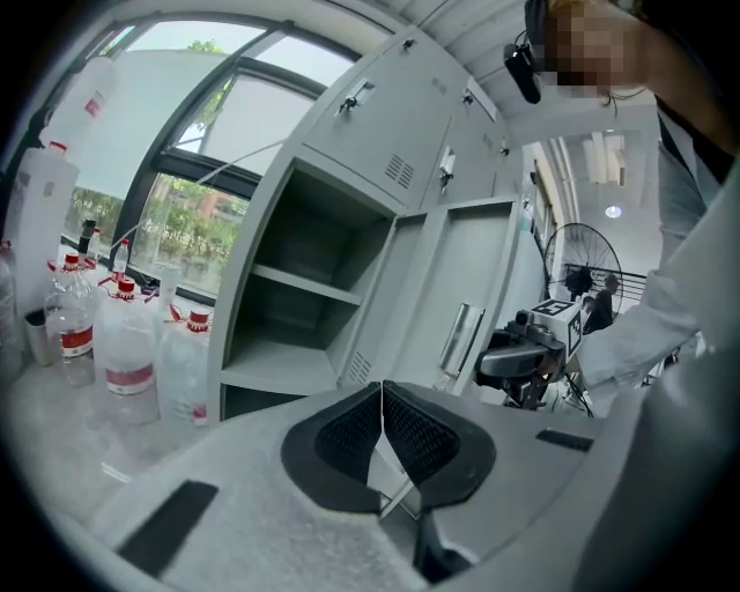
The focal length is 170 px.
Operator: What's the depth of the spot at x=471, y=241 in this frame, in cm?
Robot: Roughly 21.3 centimetres.
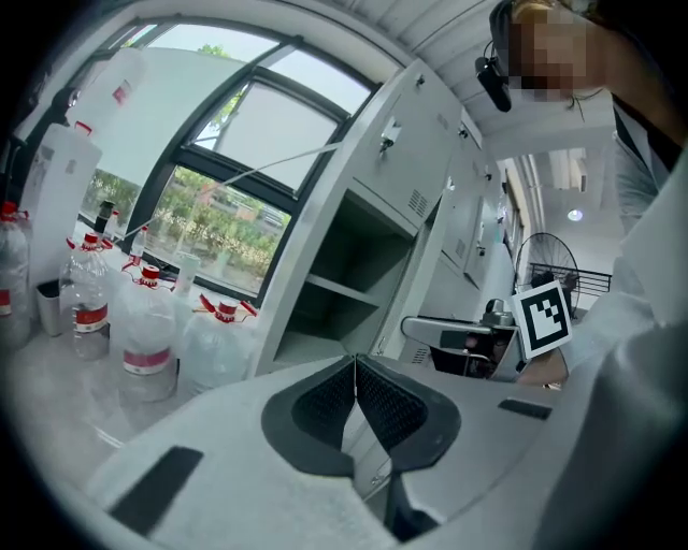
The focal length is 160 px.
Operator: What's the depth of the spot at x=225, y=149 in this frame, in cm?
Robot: Roughly 71.8 centimetres.
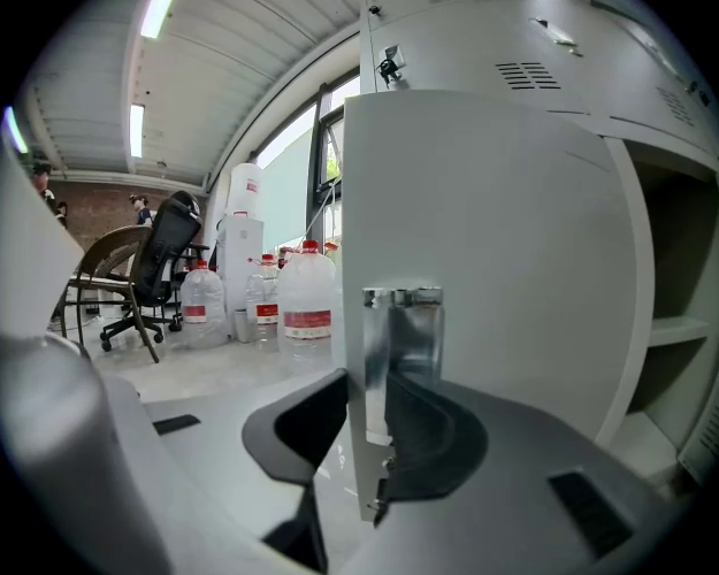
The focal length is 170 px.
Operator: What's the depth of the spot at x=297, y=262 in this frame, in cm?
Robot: Roughly 61.4 centimetres.
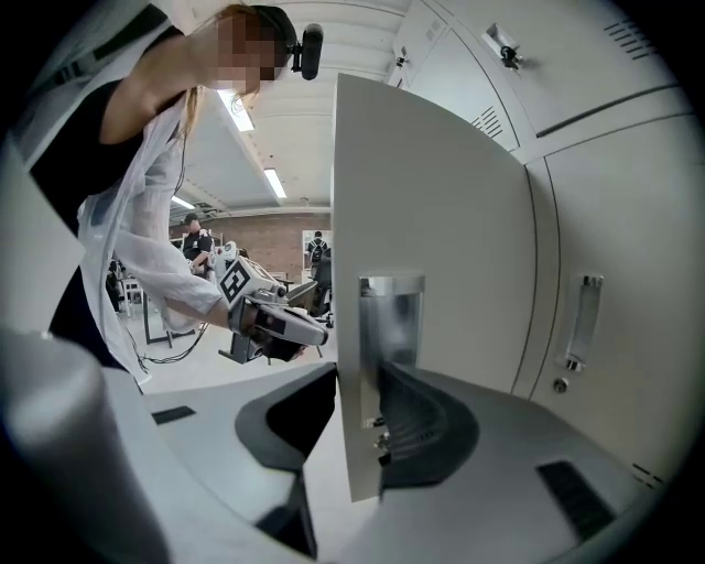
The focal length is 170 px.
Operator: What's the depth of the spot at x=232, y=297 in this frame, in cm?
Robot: Roughly 21.5 centimetres.
